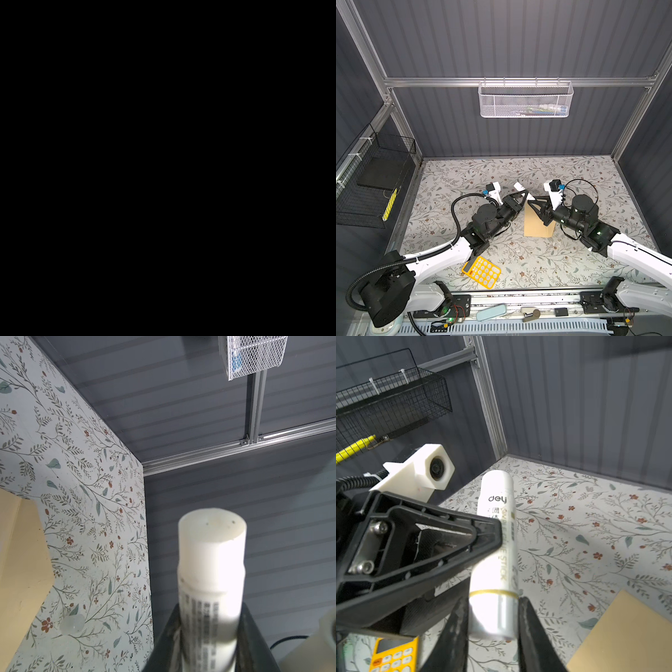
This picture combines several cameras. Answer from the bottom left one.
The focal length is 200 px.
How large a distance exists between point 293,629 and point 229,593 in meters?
0.660

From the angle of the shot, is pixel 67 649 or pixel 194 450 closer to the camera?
pixel 67 649

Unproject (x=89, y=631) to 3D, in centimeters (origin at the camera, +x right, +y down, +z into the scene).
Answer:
(-13.9, 22.1, 41.3)

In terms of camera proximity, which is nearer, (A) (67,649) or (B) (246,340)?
(B) (246,340)

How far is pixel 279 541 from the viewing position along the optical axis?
61.2cm

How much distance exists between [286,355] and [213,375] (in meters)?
0.192

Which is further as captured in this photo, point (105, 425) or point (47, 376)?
point (105, 425)

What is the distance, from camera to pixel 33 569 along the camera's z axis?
0.320m

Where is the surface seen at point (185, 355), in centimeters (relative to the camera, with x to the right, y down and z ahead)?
(4.6, -32.9, 47.0)

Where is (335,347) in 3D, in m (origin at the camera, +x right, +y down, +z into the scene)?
(0.421, -0.374, 0.426)

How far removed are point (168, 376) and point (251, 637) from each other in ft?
1.880

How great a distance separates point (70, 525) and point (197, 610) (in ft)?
1.313

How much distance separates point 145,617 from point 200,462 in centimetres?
53.8

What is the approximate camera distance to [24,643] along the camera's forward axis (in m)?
0.310

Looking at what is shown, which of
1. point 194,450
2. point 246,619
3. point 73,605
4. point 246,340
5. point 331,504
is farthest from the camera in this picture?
point 194,450

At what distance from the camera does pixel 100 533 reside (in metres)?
0.500

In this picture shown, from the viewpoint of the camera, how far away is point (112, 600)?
1.612ft

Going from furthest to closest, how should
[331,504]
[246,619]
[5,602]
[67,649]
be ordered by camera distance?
[331,504] > [67,649] > [5,602] > [246,619]

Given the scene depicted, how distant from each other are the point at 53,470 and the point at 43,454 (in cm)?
3.0

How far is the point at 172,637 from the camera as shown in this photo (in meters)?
0.069

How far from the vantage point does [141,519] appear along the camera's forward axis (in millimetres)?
719

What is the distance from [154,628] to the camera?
0.675m

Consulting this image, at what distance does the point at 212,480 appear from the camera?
2.507 ft
